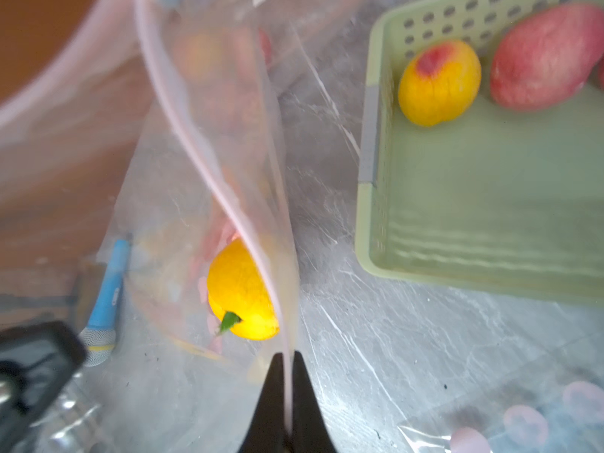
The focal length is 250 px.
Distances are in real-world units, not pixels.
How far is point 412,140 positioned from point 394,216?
7.5 cm

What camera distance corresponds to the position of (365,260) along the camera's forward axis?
0.187 m

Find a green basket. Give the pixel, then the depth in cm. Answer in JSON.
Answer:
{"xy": [372, 156], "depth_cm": 20.0}

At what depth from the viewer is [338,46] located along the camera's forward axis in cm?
33.0

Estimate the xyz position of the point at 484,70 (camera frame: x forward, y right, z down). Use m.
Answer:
(0.249, 0.172, -0.138)

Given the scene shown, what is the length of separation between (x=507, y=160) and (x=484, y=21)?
109mm

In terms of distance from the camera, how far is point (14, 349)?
6.4 centimetres

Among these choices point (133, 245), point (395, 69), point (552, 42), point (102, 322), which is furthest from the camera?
point (133, 245)

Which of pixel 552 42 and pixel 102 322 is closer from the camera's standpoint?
pixel 552 42

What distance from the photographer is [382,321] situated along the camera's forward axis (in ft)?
0.831

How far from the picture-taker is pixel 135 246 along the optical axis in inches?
16.39

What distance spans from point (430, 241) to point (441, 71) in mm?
136

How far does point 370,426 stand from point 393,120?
28.1cm

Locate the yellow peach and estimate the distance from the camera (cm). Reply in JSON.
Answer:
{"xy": [240, 291], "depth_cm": 15.8}

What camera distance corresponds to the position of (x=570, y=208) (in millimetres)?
213

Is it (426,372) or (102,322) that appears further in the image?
(102,322)

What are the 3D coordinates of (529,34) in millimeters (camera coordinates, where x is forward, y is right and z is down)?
(191, 164, -129)

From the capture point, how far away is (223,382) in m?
0.307

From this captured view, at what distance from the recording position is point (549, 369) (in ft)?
0.671
